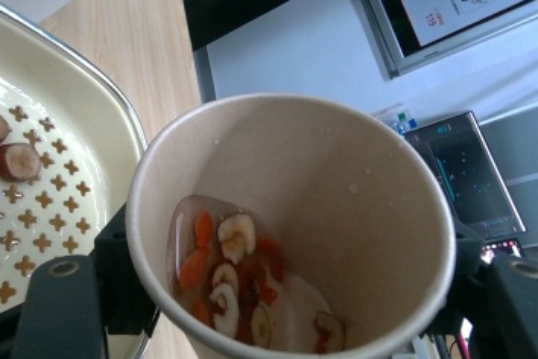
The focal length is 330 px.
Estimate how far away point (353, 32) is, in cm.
145.8
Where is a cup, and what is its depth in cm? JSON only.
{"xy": [286, 154], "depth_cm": 10.7}
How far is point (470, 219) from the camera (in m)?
1.547
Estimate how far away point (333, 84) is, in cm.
148.3
